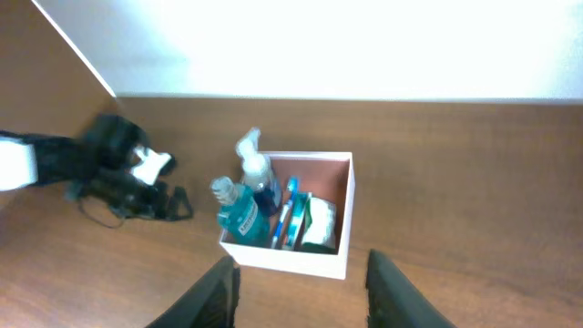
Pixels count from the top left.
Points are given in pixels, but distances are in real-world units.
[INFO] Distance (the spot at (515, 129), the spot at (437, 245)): 306 mm
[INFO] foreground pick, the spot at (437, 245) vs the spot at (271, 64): the spot at (437, 245)
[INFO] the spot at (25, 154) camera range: 343 mm
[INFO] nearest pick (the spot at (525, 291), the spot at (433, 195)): the spot at (525, 291)
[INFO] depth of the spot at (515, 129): 579 mm
